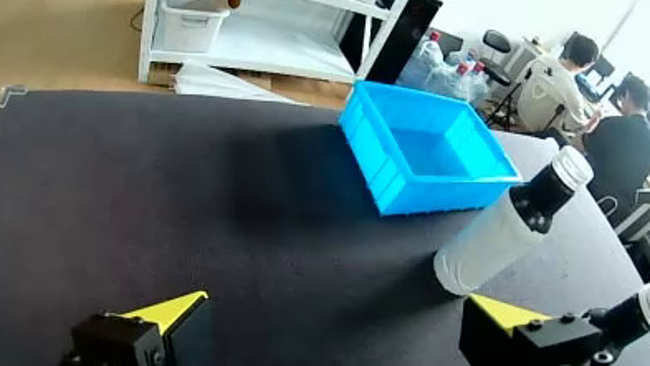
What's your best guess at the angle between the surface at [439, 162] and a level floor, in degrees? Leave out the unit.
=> 2
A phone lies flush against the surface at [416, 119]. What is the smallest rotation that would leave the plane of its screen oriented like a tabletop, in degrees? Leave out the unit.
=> 85
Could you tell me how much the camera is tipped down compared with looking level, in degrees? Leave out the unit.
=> 44
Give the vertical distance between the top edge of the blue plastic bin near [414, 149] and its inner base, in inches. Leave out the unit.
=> 2.7
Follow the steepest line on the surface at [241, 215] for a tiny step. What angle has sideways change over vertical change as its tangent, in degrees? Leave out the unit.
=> 90
